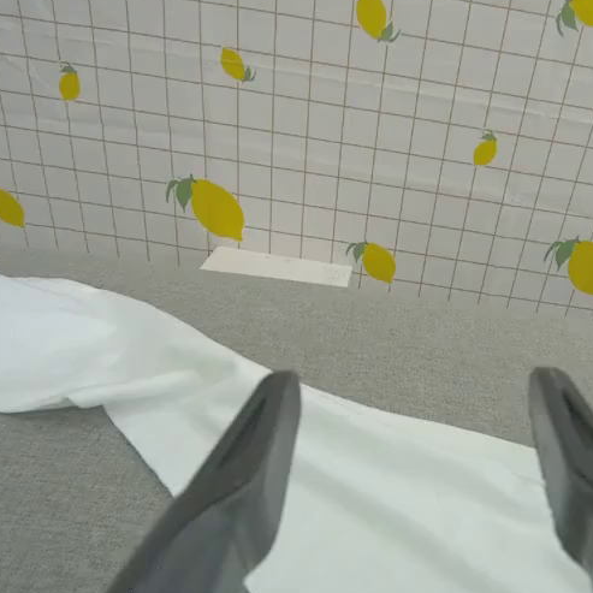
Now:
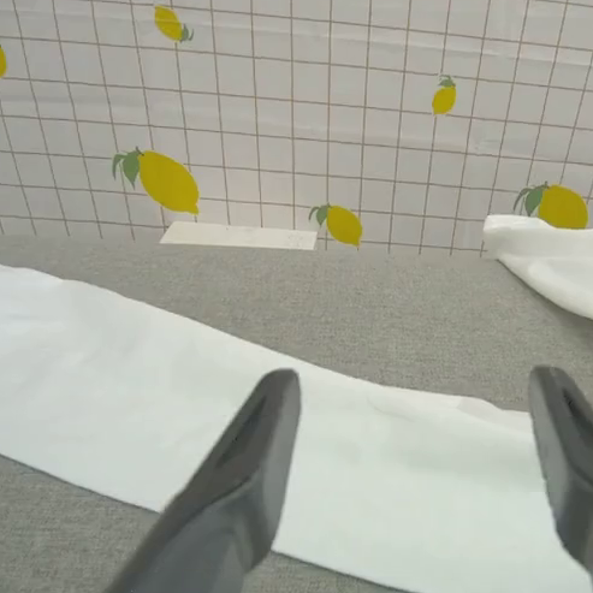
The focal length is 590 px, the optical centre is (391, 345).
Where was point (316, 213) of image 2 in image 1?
[354, 249]
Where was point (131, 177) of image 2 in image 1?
[183, 202]
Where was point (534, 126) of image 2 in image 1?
[570, 183]
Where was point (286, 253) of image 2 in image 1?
[327, 289]
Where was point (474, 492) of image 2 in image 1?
[489, 529]
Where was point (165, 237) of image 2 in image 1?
[210, 262]
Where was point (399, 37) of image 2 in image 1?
[447, 92]
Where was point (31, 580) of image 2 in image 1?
[87, 569]
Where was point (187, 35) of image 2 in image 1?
[248, 76]
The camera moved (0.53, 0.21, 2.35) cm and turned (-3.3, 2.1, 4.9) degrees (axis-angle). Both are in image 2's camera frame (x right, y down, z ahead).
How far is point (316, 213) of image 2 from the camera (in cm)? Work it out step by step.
Same point in image 1: (354, 249)
Lens distortion: small
With the camera's turn undone = (354, 249) rotated by (3.3, -2.1, -4.9) degrees = (322, 218)
Disparity in x = 322 - 316 = 6 px, too small to triangulate
Estimated depth ≈ 90.7 cm
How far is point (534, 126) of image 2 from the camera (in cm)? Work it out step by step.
Same point in image 1: (570, 183)
Lens distortion: small
With the camera's turn undone = (570, 183) rotated by (3.3, -2.1, -4.9) degrees = (534, 134)
Disparity in y = 134 - 126 = 8 px, too small to triangulate
Estimated depth ≈ 83.5 cm
